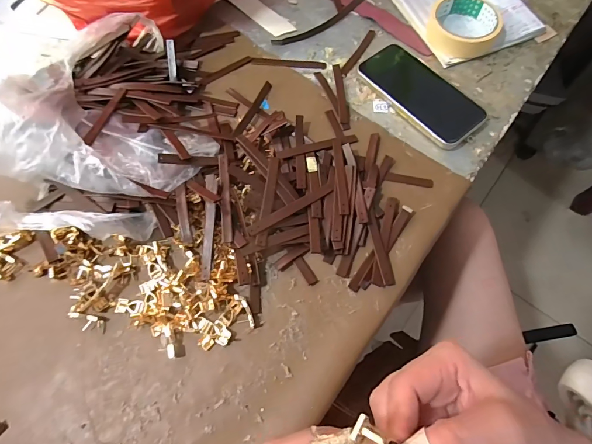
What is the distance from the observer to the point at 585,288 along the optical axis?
3.328 feet

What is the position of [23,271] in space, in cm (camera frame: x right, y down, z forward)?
(-26.3, 4.6, 35.9)

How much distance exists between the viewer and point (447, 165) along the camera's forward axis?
386mm

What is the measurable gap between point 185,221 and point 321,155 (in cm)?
15.9

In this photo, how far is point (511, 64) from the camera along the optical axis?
441 millimetres

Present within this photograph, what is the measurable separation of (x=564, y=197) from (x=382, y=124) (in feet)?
3.625

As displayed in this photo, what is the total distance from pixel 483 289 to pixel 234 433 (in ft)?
1.227

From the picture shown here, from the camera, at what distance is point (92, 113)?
0.387m

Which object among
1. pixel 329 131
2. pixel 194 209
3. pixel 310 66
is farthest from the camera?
pixel 310 66

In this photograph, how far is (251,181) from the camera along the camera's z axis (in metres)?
0.351

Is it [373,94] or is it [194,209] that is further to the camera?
[373,94]

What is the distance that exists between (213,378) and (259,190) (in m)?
0.171

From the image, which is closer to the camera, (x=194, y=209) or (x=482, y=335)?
(x=194, y=209)

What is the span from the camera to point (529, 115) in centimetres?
114.2

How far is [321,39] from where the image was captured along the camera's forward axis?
464 millimetres

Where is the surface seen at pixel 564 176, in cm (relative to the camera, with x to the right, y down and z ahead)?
(92.9, -15.8, 116.9)

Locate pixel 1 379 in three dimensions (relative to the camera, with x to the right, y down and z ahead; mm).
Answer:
(-251, 133, 325)

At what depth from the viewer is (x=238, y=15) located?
0.490m

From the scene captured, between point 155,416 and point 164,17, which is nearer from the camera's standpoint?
point 155,416

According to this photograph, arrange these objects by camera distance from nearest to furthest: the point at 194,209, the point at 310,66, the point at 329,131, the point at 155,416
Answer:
the point at 155,416
the point at 194,209
the point at 329,131
the point at 310,66

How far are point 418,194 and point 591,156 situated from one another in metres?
1.183

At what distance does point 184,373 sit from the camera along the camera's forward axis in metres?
0.318

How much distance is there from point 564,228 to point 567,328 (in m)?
0.300
